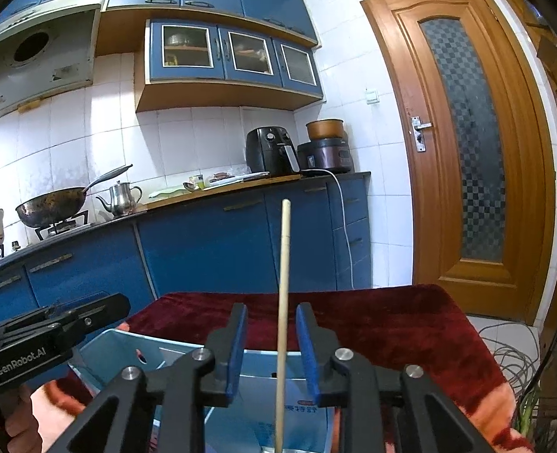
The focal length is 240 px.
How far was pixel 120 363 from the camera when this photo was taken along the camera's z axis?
0.507 feet

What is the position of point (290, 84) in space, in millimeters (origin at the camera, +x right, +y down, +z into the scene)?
(79, -834, 1217)

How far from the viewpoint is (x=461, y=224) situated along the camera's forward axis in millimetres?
929

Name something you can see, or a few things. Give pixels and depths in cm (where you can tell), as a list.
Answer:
- blue bin (226, 442): 10.4 cm
- chopstick (283, 314)

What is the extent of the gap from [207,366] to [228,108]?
1492 mm

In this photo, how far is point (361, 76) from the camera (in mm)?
1178

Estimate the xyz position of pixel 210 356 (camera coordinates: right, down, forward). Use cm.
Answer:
(-2.3, 4.4, 7.0)

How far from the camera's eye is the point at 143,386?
5.5 centimetres

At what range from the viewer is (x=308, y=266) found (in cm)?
105.9

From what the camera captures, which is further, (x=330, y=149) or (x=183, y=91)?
(x=330, y=149)

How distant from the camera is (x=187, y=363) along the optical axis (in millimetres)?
65

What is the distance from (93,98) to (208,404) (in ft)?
4.531

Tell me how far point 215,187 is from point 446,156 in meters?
1.049

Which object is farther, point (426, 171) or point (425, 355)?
point (426, 171)

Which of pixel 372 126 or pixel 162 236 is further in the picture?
pixel 372 126

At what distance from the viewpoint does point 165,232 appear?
649 millimetres

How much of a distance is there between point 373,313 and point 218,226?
582 mm

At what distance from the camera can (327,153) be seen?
1.265m
